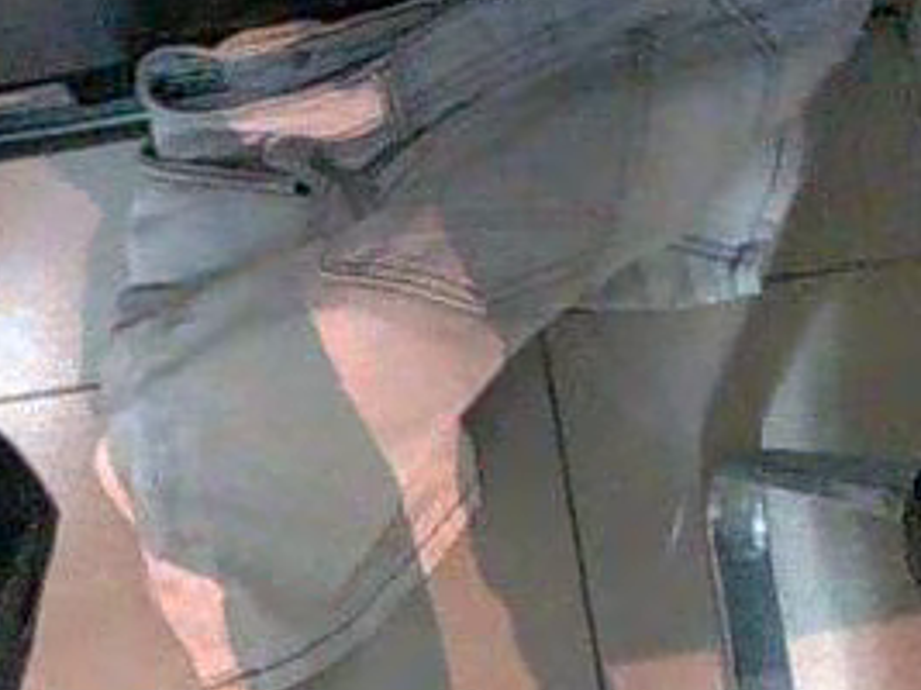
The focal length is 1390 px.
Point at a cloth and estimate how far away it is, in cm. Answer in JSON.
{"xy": [381, 191], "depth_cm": 64.4}
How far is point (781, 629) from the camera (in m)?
0.64
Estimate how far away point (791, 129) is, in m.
0.63
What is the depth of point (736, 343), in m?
0.66
